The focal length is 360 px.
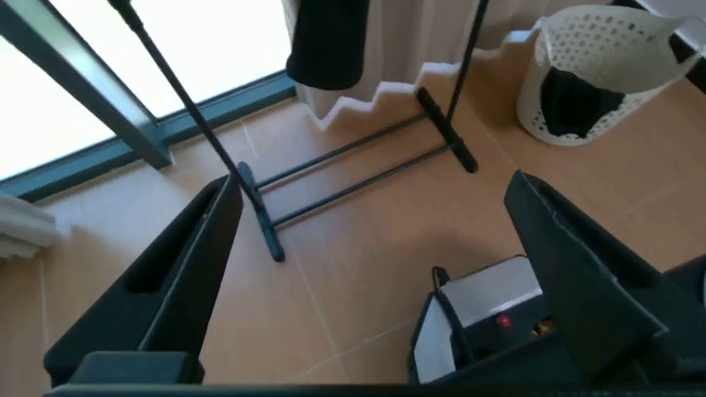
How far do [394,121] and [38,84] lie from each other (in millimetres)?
1134

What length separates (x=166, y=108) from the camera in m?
1.348

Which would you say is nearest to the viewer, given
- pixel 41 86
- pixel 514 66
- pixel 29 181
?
pixel 41 86

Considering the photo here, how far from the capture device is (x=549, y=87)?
1.070m

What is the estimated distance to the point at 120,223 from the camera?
1.254 metres

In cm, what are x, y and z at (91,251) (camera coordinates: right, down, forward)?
(-88.3, 17.5, 121.8)

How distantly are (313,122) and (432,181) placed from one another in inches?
19.85

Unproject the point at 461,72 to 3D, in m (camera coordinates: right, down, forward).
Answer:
(0.342, -0.394, 1.096)

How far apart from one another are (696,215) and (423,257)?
3.104 ft

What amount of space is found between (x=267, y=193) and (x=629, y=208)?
126.0cm

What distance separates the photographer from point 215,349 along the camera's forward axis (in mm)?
1086

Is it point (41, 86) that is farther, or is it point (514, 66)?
point (514, 66)

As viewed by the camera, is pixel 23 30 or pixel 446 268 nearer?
pixel 23 30

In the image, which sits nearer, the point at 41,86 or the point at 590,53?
the point at 41,86

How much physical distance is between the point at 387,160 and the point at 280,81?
0.521m

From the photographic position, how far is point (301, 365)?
3.471ft

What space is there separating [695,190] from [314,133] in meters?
1.363

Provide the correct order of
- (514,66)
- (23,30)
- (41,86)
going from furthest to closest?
(514,66) → (41,86) → (23,30)

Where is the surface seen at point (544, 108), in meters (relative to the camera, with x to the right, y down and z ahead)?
(0.606, -0.287, 1.112)

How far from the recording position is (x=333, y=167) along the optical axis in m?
1.320

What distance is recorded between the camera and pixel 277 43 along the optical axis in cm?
129.9

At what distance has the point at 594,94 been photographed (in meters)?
1.030

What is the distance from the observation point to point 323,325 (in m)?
1.100
